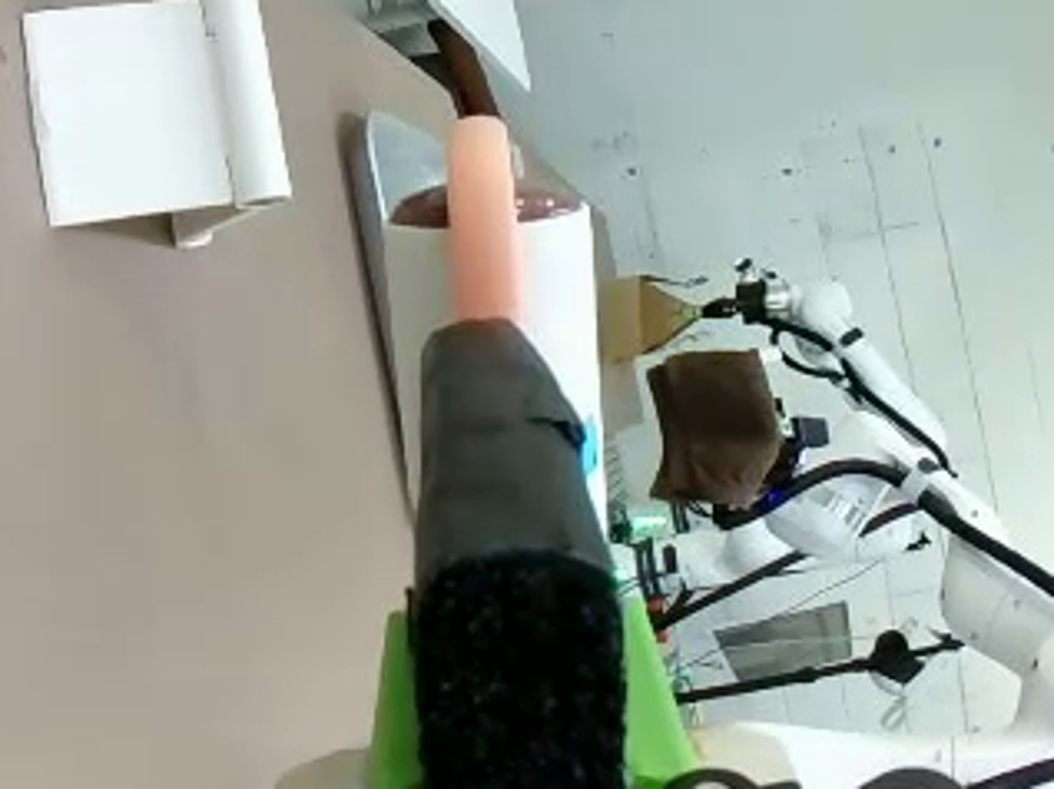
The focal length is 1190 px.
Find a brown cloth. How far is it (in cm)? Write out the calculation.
Position in the image: (717, 412)
Edge pixels: (711, 351), (720, 503)
Span in the image = √((720 - 711)² + (503 - 351)²) = 152 px
True span ≈ 15.0 cm
Depth = focal length × true span / span in the image = 1190 × 15.0 / 152 = 117.4 cm
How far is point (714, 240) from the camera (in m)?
4.302
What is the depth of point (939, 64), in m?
4.019
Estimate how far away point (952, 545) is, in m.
1.274
